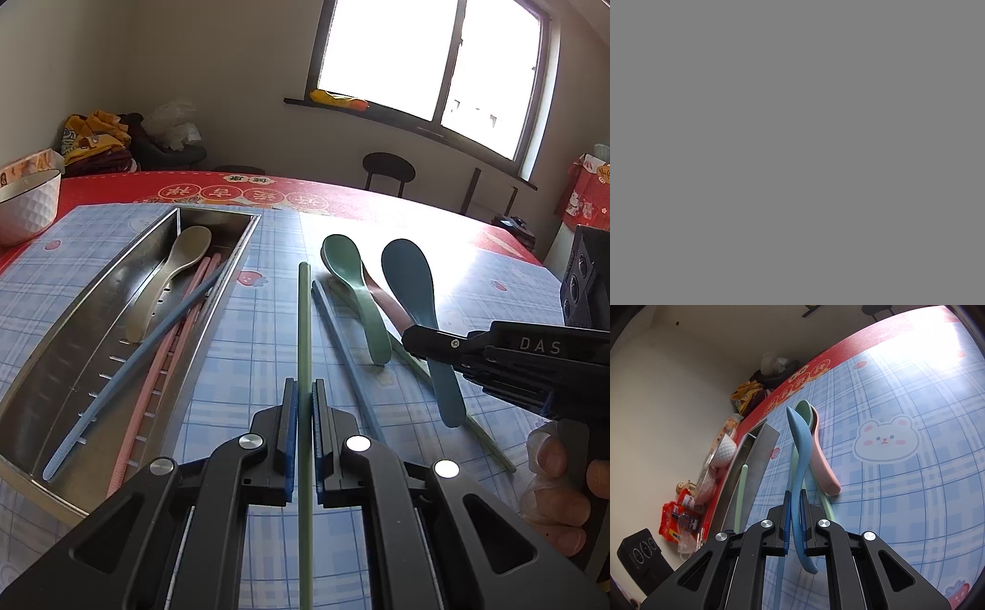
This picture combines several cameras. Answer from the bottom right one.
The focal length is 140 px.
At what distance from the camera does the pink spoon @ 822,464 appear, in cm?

13.1 centimetres or so.

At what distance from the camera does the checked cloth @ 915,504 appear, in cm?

6.9 centimetres or so.

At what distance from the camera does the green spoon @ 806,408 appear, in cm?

19.5 centimetres or so.

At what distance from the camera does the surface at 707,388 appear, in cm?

87.5 centimetres or so.

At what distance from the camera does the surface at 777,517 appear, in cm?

8.8 centimetres or so.

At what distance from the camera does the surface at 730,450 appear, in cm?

50.8 centimetres or so.

